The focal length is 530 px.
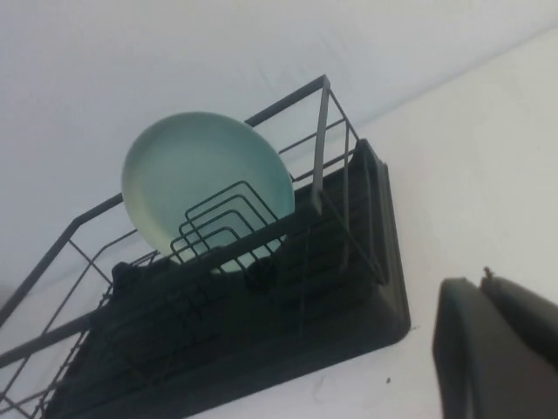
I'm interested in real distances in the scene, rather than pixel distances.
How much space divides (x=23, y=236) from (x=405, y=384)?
708mm

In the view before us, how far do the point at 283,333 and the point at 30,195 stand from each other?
1.818ft

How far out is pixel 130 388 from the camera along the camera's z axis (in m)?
0.492

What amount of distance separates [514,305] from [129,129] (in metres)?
0.691

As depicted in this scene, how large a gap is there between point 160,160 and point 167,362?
0.209m

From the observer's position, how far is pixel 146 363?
20.01 inches

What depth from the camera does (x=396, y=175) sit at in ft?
1.921

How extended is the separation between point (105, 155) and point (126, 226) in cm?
13.2

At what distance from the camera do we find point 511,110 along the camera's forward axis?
0.555 meters

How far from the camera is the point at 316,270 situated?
47.0 cm

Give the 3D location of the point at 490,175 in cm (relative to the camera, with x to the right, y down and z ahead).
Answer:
(20.0, -3.7, 48.5)

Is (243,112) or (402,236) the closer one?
(402,236)

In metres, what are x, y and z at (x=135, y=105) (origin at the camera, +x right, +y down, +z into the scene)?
(-0.183, -0.148, 0.710)

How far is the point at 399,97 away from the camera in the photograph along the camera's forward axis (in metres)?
0.721

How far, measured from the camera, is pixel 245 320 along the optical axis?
0.467 m

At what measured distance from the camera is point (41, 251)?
86.8 centimetres

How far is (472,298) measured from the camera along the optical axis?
0.334 ft

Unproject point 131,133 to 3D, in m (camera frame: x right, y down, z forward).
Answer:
(-0.196, -0.113, 0.735)

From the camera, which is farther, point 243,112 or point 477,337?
point 243,112

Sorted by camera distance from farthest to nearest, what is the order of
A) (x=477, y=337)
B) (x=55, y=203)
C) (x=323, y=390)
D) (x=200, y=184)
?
(x=55, y=203) > (x=200, y=184) > (x=323, y=390) > (x=477, y=337)

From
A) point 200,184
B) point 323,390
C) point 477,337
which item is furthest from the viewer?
point 200,184

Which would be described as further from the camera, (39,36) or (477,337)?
(39,36)

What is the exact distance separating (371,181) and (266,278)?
0.144 m
